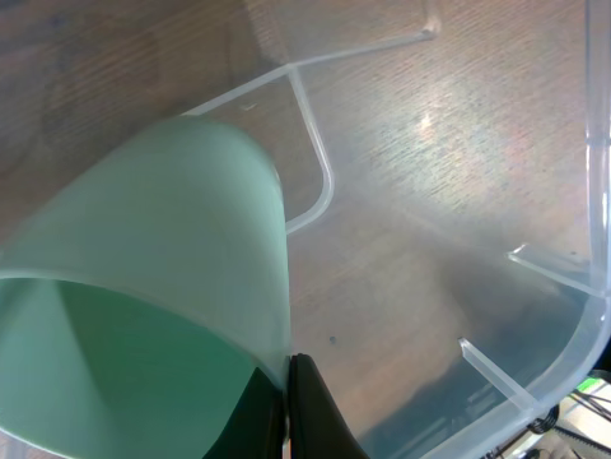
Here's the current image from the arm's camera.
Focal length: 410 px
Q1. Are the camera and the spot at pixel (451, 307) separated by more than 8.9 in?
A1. yes

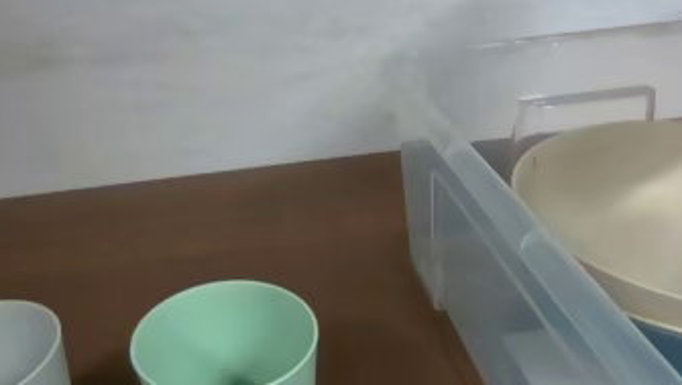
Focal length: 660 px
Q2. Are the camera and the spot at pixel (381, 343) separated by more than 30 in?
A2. no

